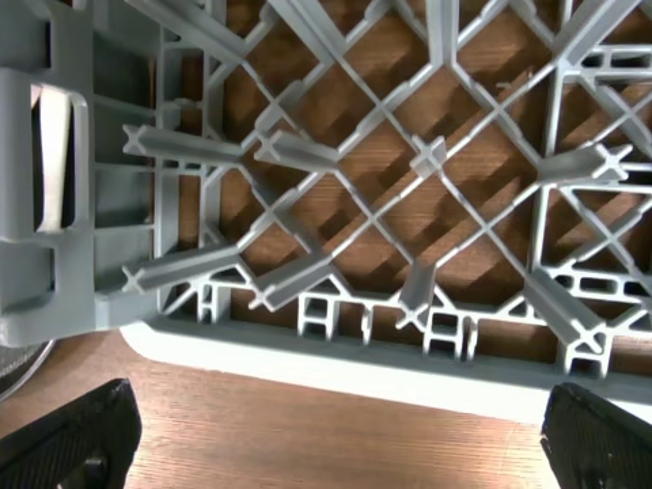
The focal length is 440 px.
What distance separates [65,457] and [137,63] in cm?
21.7

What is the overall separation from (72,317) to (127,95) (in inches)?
4.52

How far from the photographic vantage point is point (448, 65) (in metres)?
0.214

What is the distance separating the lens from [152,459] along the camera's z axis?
30.0cm

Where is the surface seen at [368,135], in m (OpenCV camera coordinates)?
(0.023, -0.058, 0.235)

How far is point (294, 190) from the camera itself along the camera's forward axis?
23.1cm

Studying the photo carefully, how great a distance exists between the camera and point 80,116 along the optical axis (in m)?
0.205

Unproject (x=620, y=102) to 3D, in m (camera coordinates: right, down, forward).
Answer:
(0.126, -0.061, 0.182)

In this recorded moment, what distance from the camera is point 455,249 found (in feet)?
0.722

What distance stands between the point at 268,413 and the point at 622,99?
0.254 m

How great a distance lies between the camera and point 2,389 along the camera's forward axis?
31.5 cm

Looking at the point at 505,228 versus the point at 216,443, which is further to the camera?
the point at 216,443

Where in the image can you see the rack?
[428, 163]

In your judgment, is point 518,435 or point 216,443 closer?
point 518,435

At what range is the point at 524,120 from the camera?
21.1cm

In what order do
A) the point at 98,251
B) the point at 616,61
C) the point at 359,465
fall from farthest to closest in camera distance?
the point at 359,465, the point at 98,251, the point at 616,61

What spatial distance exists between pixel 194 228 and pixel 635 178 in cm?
23.2

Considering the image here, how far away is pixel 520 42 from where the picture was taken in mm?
209
